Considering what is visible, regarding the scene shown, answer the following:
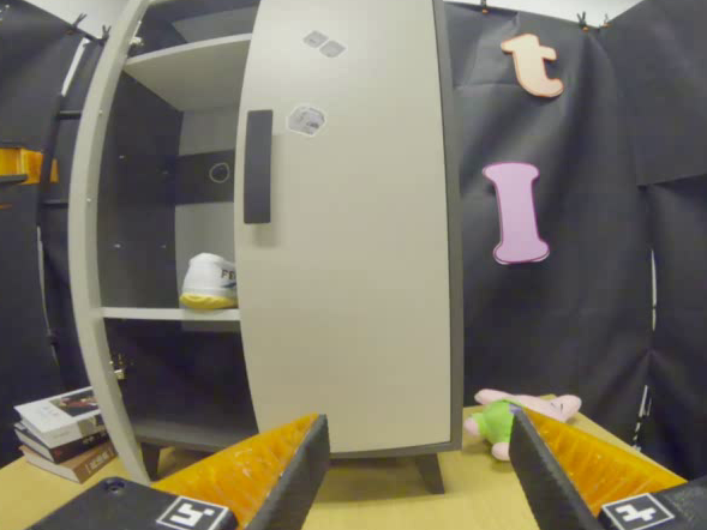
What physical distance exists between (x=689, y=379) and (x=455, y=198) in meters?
1.018

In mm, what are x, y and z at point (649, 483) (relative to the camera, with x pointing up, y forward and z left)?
(-71, 66, -80)

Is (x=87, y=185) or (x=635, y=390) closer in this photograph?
(x=87, y=185)

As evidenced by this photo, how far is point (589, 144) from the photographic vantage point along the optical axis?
0.941 m

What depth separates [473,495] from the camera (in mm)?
445

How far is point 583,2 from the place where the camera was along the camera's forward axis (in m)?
0.959

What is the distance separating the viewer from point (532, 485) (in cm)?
9.9

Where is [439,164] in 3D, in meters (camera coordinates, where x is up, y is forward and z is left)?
(0.136, 0.436, -0.100)

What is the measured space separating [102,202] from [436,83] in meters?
0.516

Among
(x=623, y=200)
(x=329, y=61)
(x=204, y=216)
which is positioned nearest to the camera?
(x=329, y=61)

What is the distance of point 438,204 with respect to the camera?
1.435 feet

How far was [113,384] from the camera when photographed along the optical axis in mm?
440

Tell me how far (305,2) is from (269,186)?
320 millimetres

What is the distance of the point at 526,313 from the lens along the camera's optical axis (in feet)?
3.108

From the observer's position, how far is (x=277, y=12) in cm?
41.8

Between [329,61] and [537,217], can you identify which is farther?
[537,217]

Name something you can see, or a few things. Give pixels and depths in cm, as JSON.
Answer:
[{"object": "shoe cabinet", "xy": [202, 68], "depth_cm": 56.5}]

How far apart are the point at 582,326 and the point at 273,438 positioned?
3.503 ft
